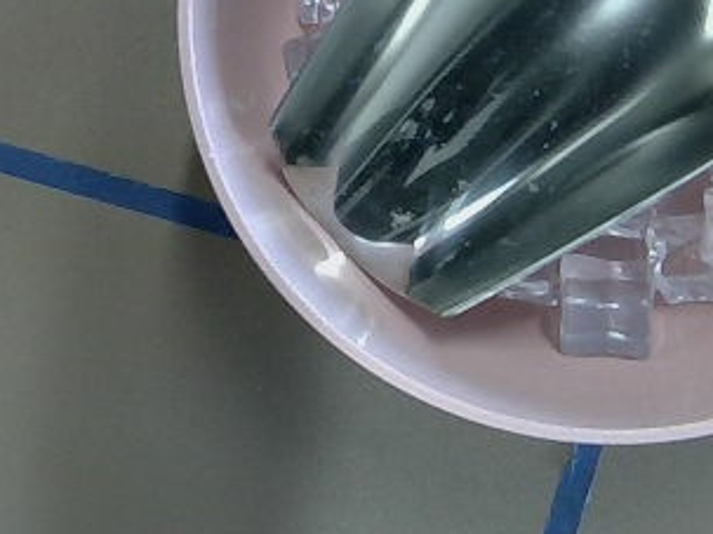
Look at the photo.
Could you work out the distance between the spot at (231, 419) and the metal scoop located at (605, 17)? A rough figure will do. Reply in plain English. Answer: I'd say 18 centimetres.
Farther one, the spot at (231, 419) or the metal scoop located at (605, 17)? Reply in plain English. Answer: That would be the spot at (231, 419).
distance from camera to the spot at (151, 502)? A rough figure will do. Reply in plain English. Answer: Roughly 36 centimetres.
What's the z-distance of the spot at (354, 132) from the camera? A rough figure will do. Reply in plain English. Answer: Approximately 28 centimetres.
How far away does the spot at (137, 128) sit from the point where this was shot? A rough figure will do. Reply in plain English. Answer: The depth is 35 centimetres.
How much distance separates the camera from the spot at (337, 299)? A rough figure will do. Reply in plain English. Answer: 27 centimetres or so.
